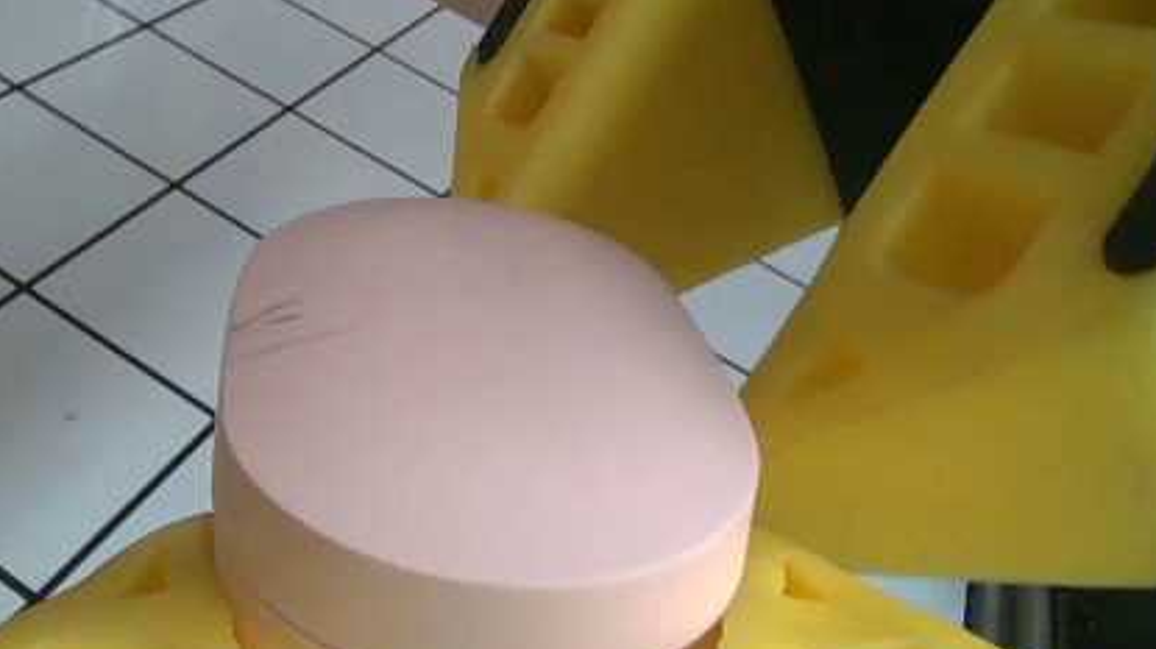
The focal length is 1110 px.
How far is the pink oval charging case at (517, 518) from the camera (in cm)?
7.4
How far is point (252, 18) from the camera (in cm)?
66.9
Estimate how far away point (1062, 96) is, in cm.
8.8
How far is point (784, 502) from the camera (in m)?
0.092
